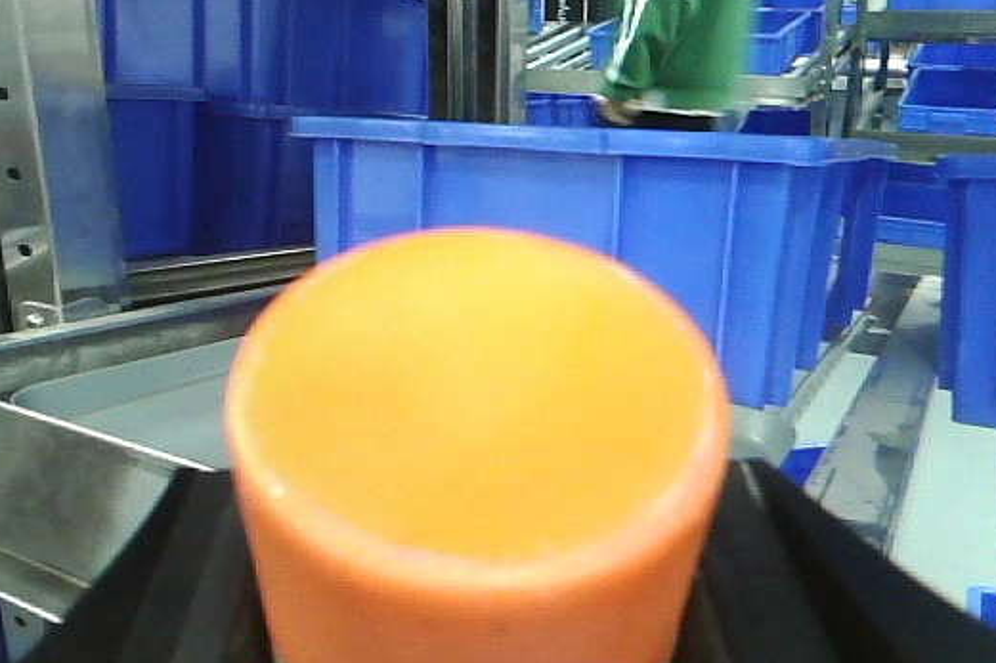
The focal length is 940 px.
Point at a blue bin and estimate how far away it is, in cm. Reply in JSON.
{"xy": [593, 224], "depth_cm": 56.9}
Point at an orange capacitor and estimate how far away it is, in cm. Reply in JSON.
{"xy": [478, 415], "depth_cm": 8.2}
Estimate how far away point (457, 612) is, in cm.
7.2
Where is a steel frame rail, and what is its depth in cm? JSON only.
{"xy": [20, 453], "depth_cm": 46.5}
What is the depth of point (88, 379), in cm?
57.5
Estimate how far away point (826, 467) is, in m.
0.46
